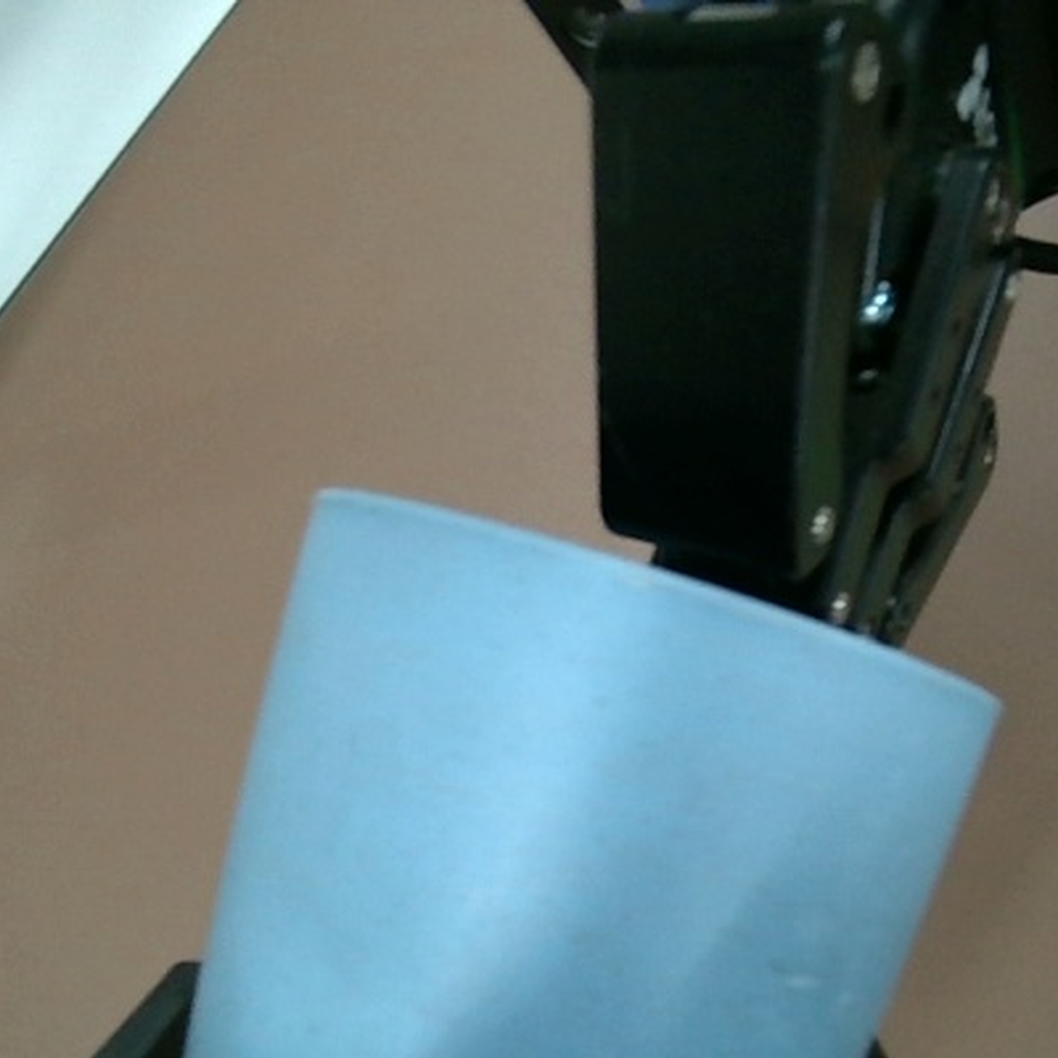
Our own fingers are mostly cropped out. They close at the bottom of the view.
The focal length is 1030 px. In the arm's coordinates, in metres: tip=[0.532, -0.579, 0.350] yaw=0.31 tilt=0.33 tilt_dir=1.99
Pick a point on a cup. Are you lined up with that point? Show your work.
Cup: at (562, 927)
Spot straight below the gripper: (504, 1033)
Offset right in the image ≈ 0.013 m
Offset up in the image ≈ 0.019 m
Image right, in the arm's axes = (cos(yaw), sin(yaw)) = (cos(0.31), sin(0.31)) = (0.952, 0.305)
Image up, in the arm's axes = (-sin(yaw), cos(yaw)) = (-0.305, 0.952)
Move = offset right · image right + offset up · image up = 0.013 · (0.952, 0.305) + 0.019 · (-0.305, 0.952) = (0.007, 0.022) m
New position = tip + move = (0.532, -0.579) + (0.007, 0.022) = (0.539, -0.557) m
Distance to move = √(0.007² + 0.022²) = 0.023 m
Lined up (within 0.02 m)? 0.023 ≥ 0.02, so no
